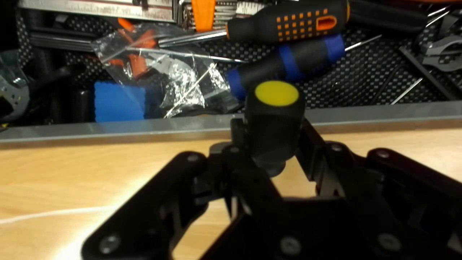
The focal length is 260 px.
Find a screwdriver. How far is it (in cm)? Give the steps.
Position in the image: (300, 20)
Endpoints: (158, 40), (349, 13)
Apparent size = sqrt((349 - 158)**2 + (40 - 13)**2) = 193 px
Real size ~ 18.2 cm
Distance from the camera = focal length * real size / apparent size = 260 * 18.2 / 193 = 24.5 cm
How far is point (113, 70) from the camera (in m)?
0.280
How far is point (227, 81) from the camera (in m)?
0.282
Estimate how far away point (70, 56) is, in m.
0.296
